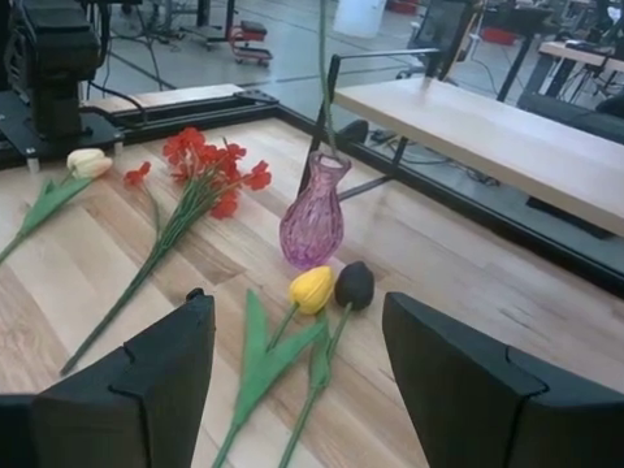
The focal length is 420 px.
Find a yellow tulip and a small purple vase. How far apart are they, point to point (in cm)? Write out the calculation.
Yellow tulip: at (312, 286), depth: about 35.7 cm
Small purple vase: at (312, 224), depth: about 39.2 cm
Difference across the image: about 5.4 cm
Depth difference = 39.2 - 35.7 = 3.5 cm
Straight-line distance = sqrt(difference across the image^2 + depth difference^2) = sqrt(5.4^2 + 3.5^2) = 6.4 cm
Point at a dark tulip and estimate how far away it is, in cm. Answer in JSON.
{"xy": [355, 282], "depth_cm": 37.2}
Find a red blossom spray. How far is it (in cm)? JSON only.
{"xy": [207, 164], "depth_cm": 50.9}
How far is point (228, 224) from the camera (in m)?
0.460
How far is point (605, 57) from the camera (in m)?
2.414
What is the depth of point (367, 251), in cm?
45.9
